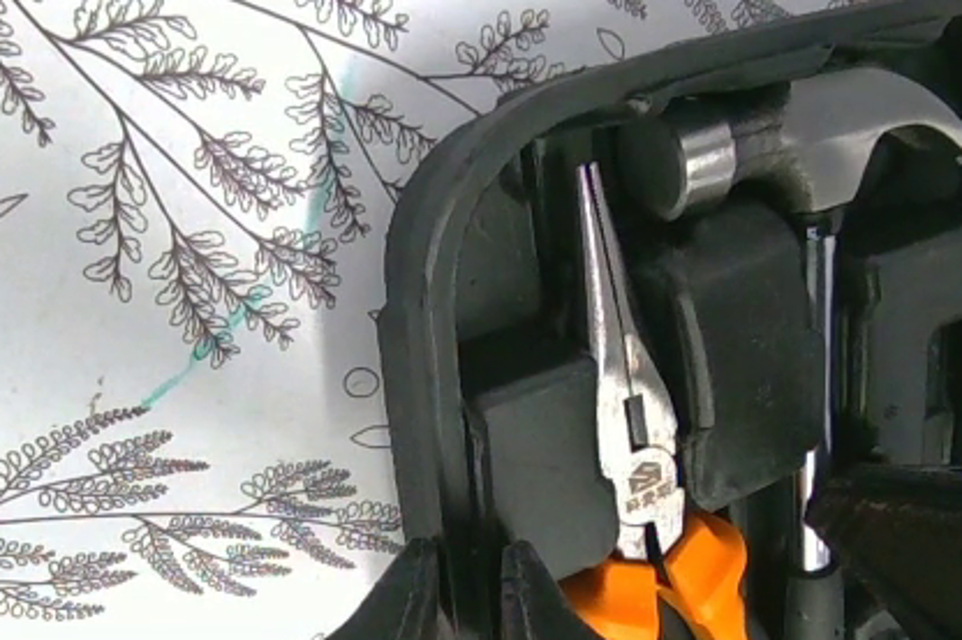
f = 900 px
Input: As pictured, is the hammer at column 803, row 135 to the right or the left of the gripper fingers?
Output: Right.
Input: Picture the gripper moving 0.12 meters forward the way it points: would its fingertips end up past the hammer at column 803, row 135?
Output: Yes.
